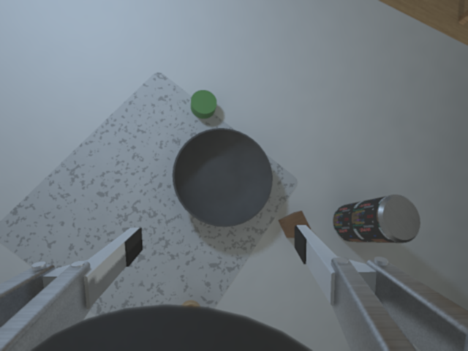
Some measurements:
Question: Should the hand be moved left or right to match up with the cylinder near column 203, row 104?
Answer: left

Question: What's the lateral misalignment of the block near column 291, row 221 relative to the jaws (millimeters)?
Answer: My estimate is 100mm right.

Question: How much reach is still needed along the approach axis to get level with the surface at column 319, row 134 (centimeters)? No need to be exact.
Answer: Approx. 37cm.

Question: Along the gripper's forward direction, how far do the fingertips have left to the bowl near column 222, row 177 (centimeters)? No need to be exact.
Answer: The bowl near column 222, row 177: 30cm.

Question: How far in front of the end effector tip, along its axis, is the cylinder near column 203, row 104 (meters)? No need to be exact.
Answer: 0.32m in the pointing direction.

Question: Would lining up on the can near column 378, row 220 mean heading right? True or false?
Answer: True.

